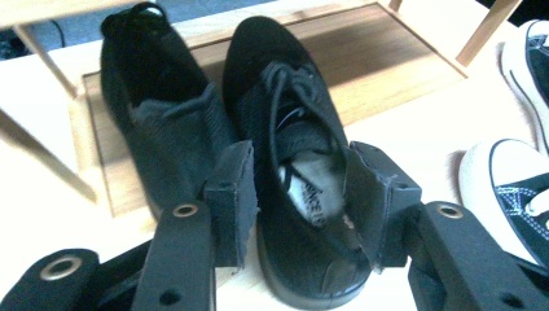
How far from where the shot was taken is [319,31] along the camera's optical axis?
38.7 cm

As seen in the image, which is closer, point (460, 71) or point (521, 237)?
point (521, 237)

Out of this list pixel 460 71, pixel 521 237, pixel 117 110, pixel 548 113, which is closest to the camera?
pixel 117 110

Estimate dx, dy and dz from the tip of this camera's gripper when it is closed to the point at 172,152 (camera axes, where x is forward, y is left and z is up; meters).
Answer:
(0.047, 0.068, 0.008)

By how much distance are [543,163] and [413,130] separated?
10.8 cm

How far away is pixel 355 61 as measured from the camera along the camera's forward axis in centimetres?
35.7

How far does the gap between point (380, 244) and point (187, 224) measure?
5.3 centimetres

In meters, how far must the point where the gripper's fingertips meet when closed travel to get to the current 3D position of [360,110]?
0.225

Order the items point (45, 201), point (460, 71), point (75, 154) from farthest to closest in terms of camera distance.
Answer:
1. point (460, 71)
2. point (75, 154)
3. point (45, 201)

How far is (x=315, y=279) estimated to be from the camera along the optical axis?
17.2 centimetres

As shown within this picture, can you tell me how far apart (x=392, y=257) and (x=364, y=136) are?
0.228 metres

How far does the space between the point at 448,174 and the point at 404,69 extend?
5.89 inches

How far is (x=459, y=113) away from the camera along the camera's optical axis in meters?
0.323

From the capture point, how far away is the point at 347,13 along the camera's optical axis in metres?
0.415

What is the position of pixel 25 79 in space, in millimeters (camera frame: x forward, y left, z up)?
(312, 278, 85)

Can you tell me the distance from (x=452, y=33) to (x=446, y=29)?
11 mm

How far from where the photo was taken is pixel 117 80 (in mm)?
185

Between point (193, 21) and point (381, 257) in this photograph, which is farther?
point (193, 21)

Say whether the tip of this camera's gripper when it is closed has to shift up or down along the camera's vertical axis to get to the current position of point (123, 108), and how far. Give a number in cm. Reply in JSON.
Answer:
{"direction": "up", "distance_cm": 3.7}

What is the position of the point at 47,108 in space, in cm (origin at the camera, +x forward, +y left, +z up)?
(29.3, 23.8, 4.9)

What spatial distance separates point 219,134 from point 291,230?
7.2 centimetres

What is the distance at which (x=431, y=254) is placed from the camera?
0.062 m

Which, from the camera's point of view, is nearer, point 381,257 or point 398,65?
point 381,257

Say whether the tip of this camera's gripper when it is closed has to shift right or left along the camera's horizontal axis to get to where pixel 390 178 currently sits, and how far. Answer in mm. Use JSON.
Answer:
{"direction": "right", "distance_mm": 22}

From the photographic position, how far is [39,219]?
0.232 metres

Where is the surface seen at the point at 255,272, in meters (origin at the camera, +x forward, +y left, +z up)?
(0.221, 0.014, -0.093)

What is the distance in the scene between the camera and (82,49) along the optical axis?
0.339 m
